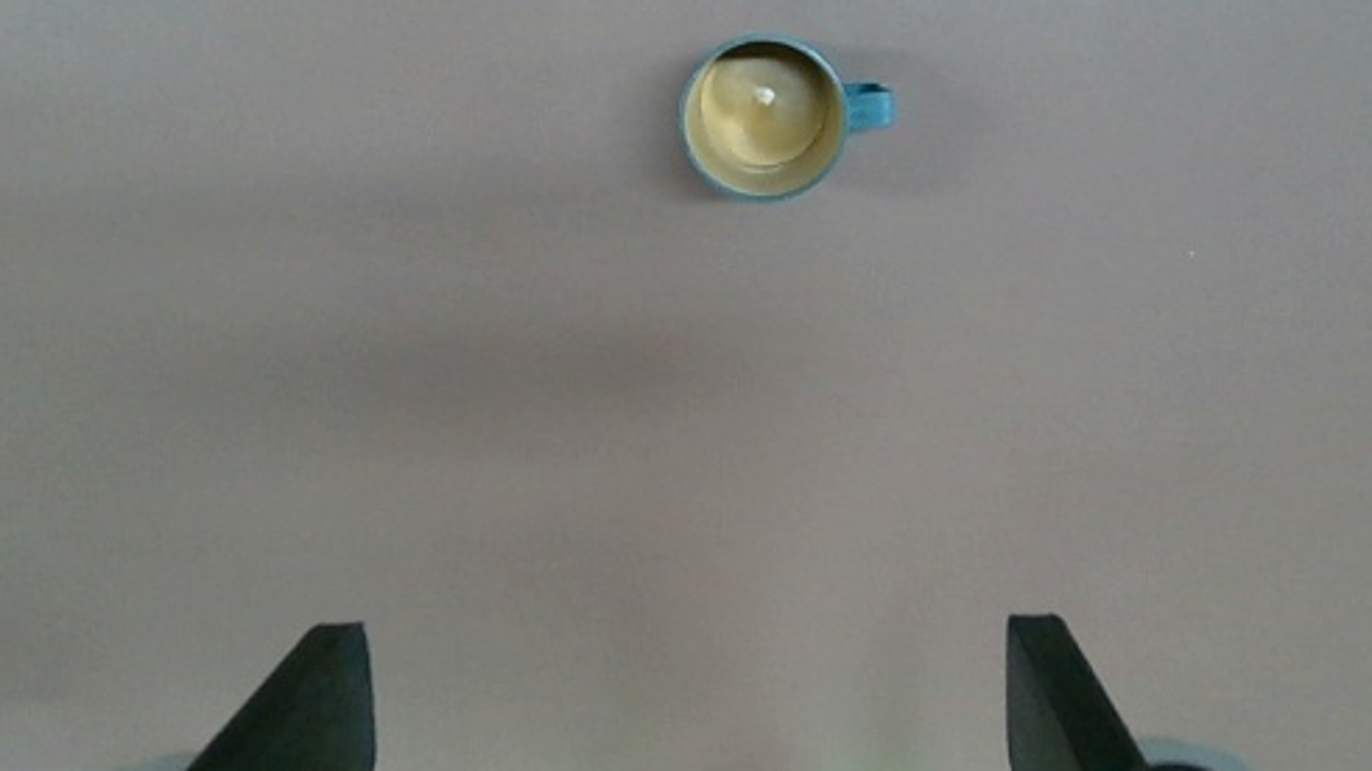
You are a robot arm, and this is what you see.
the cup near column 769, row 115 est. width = 9 centimetres
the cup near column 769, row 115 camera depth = 62 centimetres
